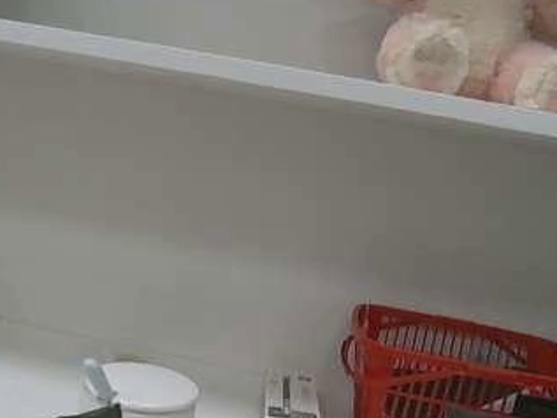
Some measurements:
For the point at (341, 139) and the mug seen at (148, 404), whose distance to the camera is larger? the point at (341, 139)
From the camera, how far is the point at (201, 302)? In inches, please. ~33.1in
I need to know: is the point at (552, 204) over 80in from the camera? no
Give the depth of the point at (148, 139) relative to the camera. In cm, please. ~82.7cm
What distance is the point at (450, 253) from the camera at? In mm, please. ~812mm
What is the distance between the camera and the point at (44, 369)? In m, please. ~0.732m
